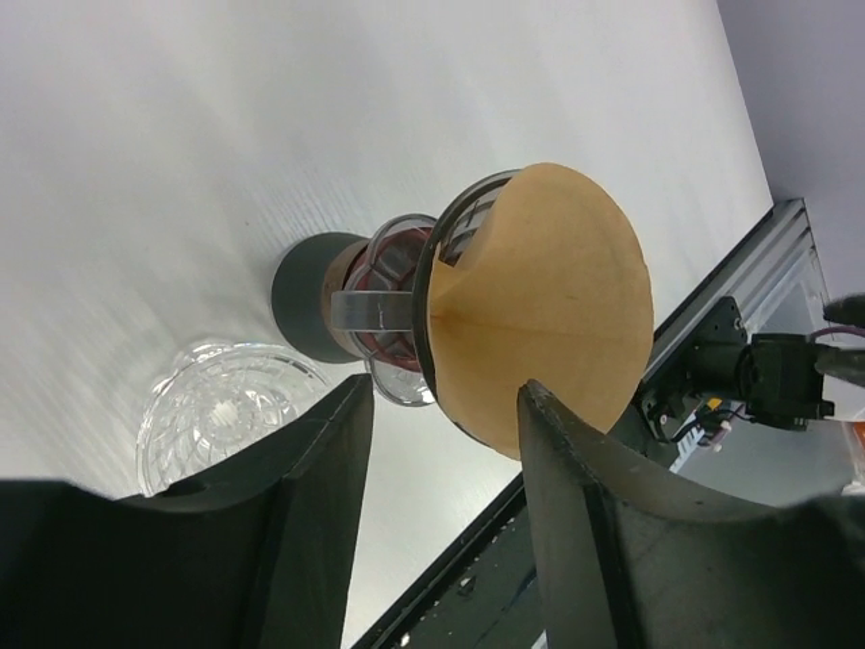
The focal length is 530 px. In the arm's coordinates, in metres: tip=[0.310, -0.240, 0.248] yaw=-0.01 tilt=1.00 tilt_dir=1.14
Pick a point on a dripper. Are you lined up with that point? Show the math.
Dripper: pixel (381, 302)
Where the gripper would land if lowered straight down: (261, 356)
Error right in the image ≈ -0.003 m
Error up in the image ≈ 0.028 m
Image right, in the arm's axes = (cos(yaw), sin(yaw)) = (cos(-0.01), sin(-0.01)) = (1.000, -0.010)
Image up, in the arm's axes = (-sin(yaw), cos(yaw)) = (0.010, 1.000)
Move = error right * image right + error up * image up = -0.003 * (1.000, -0.010) + 0.028 * (0.010, 1.000) = (-0.003, 0.028) m
Target = tip + move = (0.310, -0.240) + (-0.003, 0.028) = (0.307, -0.212) m
Length of the move = sqrt((-0.003)^2 + 0.028^2) = 0.028 m
Lined up (within 0.02 m)? 0.028 >= 0.02, so no
